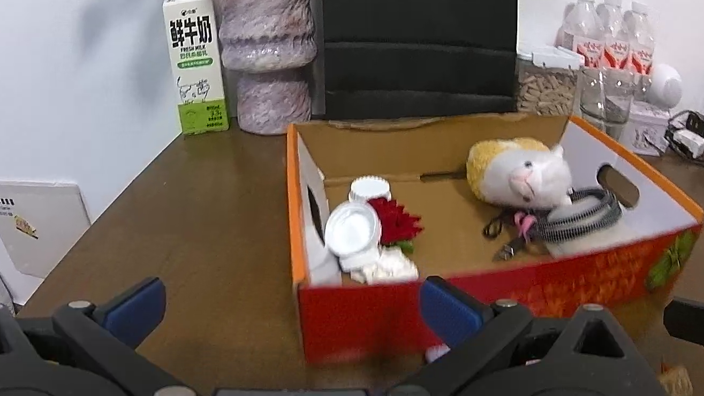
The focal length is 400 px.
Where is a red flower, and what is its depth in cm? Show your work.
Pixel: (399, 225)
Endpoints: (391, 200), (403, 241)
Size in pixels = √((403 − 391)² + (241 − 200)²) = 43 px
Actual size ≈ 3.4 cm
Distance = focal length × actual size / size in pixels = 400 × 3.4 / 43 = 31.6 cm
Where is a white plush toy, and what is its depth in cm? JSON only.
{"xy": [524, 174], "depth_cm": 27.1}
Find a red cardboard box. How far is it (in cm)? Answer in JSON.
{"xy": [348, 319], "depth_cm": 19.6}
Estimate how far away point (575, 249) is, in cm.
23.6
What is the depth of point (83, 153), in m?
0.776
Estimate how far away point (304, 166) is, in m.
0.342
